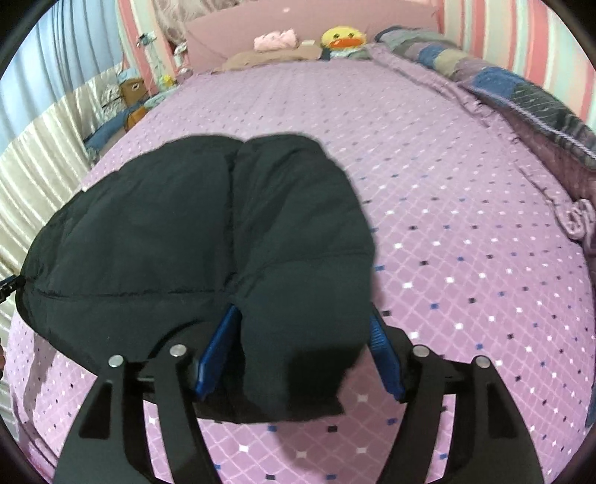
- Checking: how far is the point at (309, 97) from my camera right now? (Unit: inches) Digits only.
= 21.7
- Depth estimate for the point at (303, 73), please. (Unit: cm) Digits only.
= 77.9
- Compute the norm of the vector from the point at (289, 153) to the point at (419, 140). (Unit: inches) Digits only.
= 12.9
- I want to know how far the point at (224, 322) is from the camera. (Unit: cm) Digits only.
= 9.6
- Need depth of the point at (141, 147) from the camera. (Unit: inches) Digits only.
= 21.6
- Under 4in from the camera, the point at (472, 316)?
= no
